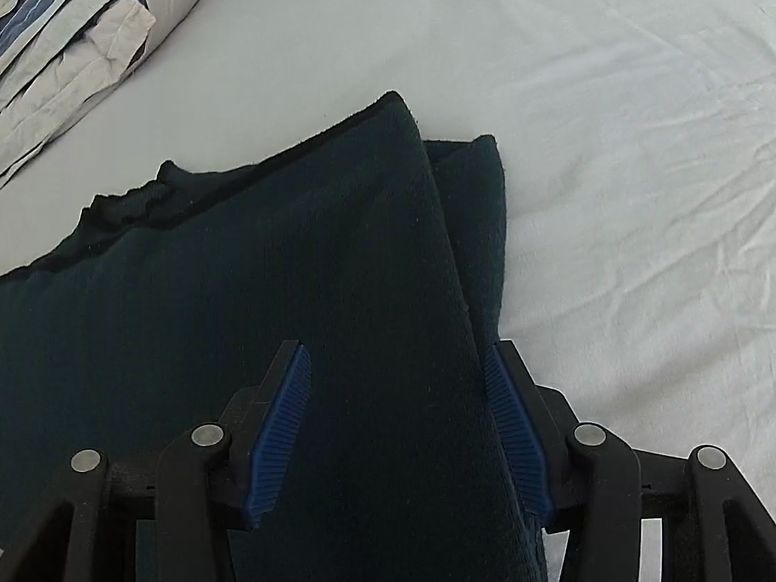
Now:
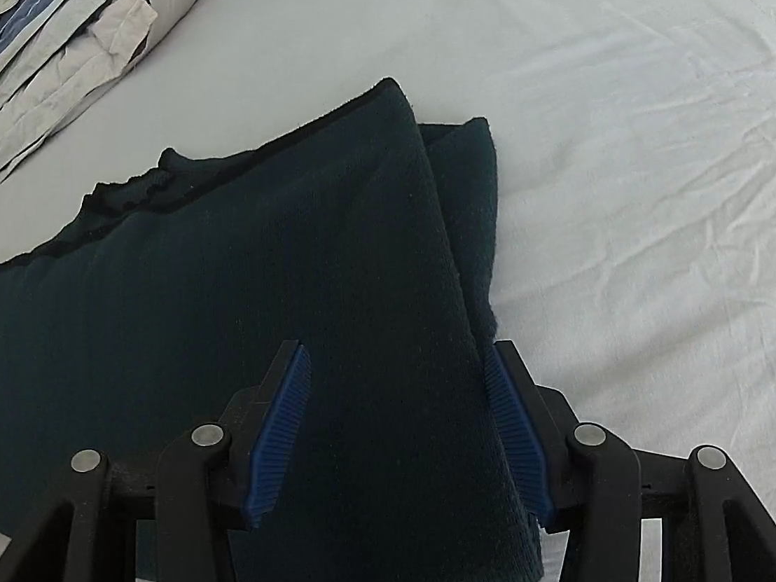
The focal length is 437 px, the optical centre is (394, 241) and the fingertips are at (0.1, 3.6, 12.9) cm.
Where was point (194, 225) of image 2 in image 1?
[195, 246]
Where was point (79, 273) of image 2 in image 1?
[78, 288]
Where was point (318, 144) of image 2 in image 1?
[320, 160]
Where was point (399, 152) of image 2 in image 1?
[404, 170]
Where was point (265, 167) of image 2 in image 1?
[266, 183]
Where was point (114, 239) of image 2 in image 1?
[113, 255]
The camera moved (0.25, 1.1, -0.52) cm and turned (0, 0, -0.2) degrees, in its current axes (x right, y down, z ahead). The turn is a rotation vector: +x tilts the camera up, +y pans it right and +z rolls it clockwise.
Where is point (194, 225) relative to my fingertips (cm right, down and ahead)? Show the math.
In image 1: (195, 246)
Lens distortion: too large to triangulate
Estimated depth ≈ 24.1 cm
Right of the camera ≈ -11.9 cm
Down from the camera ≈ -1.0 cm
Offset = (right, down, depth) − fingertips = (-11.9, -1.0, 24.1) − (0.1, 3.6, 12.9) = (-12.0, -4.6, 11.2) cm
Between the fingers? no
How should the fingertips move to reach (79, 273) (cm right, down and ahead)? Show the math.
In image 1: (78, 288)
Lens distortion: too large to triangulate
Estimated depth ≈ 25.1 cm
Right of the camera ≈ -22.4 cm
Down from the camera ≈ 2.3 cm
Offset = (right, down, depth) − fingertips = (-22.4, 2.3, 25.1) − (0.1, 3.6, 12.9) = (-22.5, -1.3, 12.2) cm
Between the fingers? no
